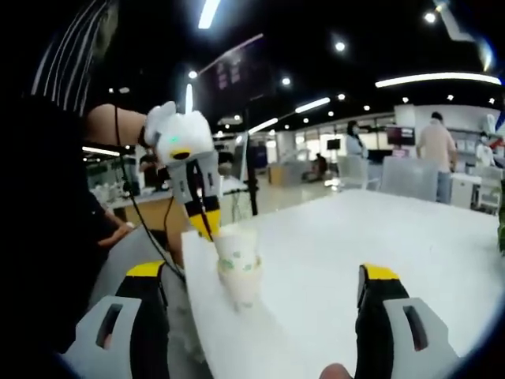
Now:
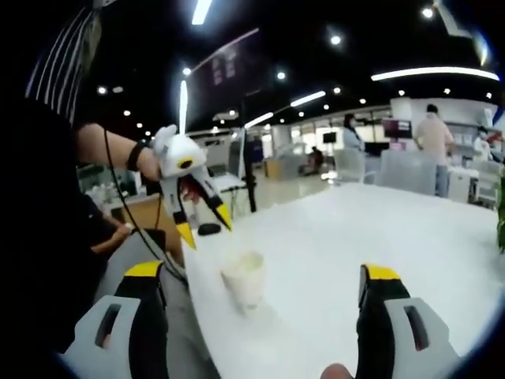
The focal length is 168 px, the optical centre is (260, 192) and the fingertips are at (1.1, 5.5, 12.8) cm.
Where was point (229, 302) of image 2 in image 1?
[224, 300]
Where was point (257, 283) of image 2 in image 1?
[254, 282]
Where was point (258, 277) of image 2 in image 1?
[255, 276]
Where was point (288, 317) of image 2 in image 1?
[284, 318]
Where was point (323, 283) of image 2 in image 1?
[321, 285]
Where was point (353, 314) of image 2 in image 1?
[352, 315]
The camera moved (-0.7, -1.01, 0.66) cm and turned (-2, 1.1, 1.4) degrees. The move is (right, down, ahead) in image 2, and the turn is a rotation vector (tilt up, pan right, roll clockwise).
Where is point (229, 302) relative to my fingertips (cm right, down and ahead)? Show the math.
Match in image 1: (224, 300)
Lens distortion: too large to triangulate
Estimated depth ≈ 28.1 cm
Right of the camera ≈ -6.4 cm
Down from the camera ≈ 22.4 cm
Offset = (right, down, depth) - fingertips = (-6.4, 22.4, 28.1) - (1.1, 5.5, 12.8) = (-7.5, 16.9, 15.3) cm
Would the fingertips close on that exact spot? no
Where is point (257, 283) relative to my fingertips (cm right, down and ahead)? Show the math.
Match in image 1: (254, 282)
Lens distortion: too large to triangulate
Estimated depth ≈ 22.2 cm
Right of the camera ≈ -0.5 cm
Down from the camera ≈ 13.6 cm
Offset = (right, down, depth) - fingertips = (-0.5, 13.6, 22.2) - (1.1, 5.5, 12.8) = (-1.6, 8.1, 9.4) cm
Would the fingertips close on that exact spot? no
